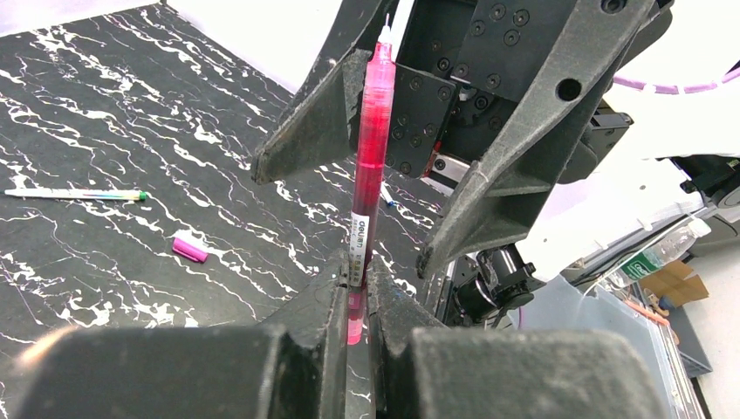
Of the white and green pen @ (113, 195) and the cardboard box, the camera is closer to the white and green pen.
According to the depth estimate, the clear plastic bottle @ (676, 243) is 0.730 m from the camera.
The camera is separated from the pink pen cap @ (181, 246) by 0.440 m.
